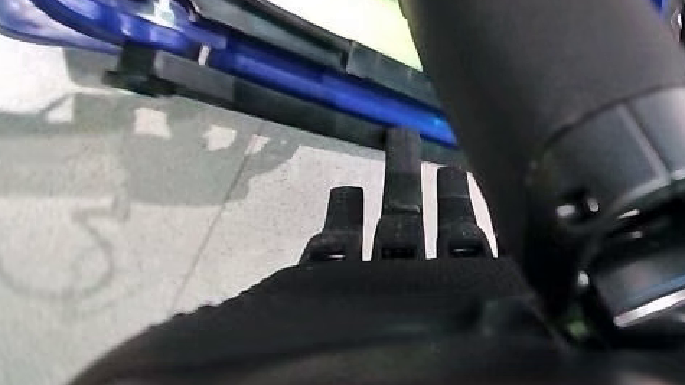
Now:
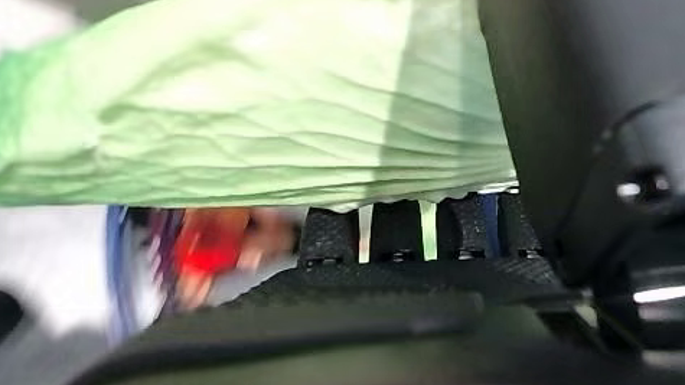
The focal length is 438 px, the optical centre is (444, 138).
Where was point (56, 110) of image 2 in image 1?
out of view
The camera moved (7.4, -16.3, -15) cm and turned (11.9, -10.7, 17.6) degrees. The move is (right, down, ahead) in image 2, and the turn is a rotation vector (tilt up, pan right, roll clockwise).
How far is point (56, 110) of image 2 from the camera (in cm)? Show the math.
Match in image 1: out of view, so can't triangulate
Depth by eye: about 11.0 cm
